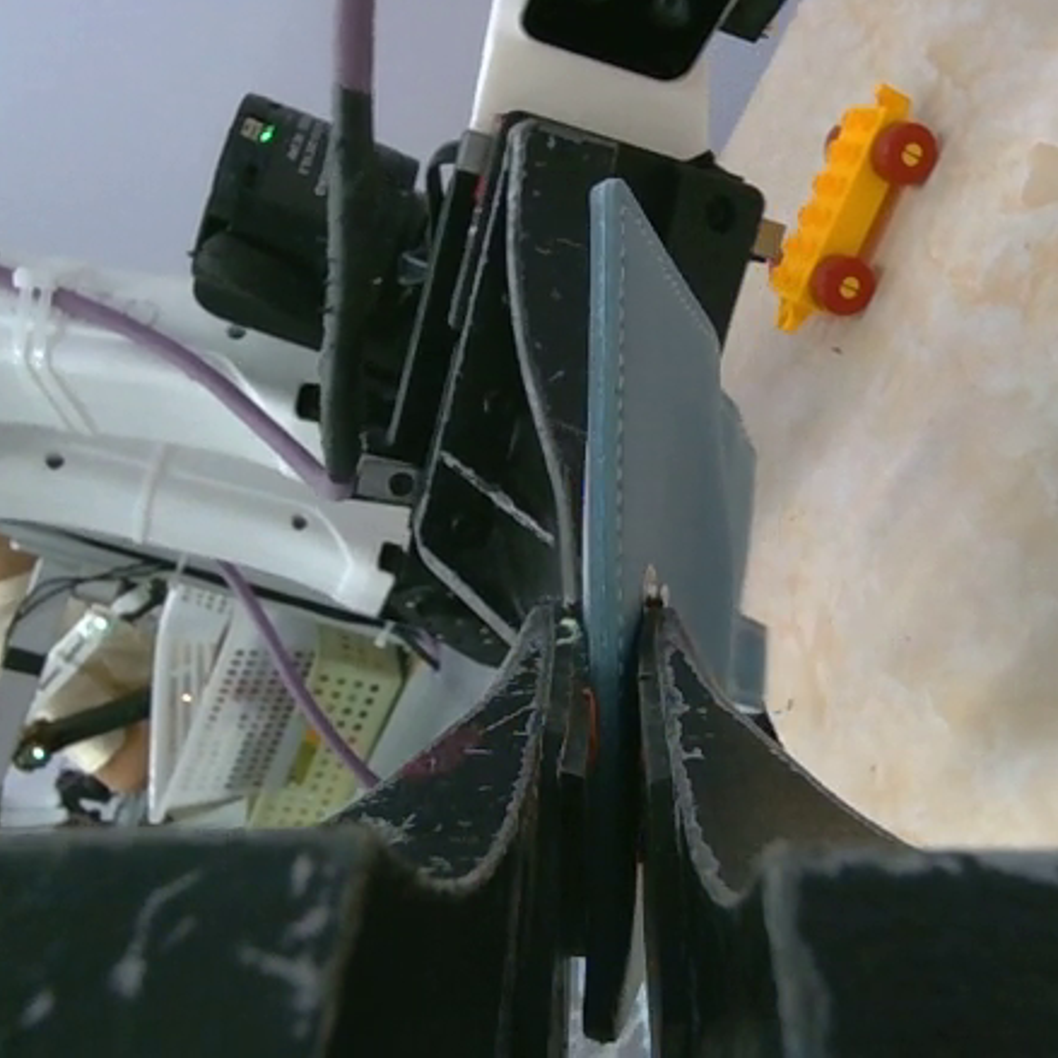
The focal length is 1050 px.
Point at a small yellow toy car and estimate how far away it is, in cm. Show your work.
Position in the image: (880, 143)
Edges: (799, 326), (907, 97)
Size in pixels = sqrt((907 - 799)^2 + (326 - 97)^2) = 253 px
Physical size: about 11.4 cm
Depth = focal length * physical size / size in pixels = 1050 * 11.4 / 253 = 47.3 cm
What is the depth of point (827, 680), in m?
0.422
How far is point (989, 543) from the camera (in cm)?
36.5
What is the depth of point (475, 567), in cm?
22.6
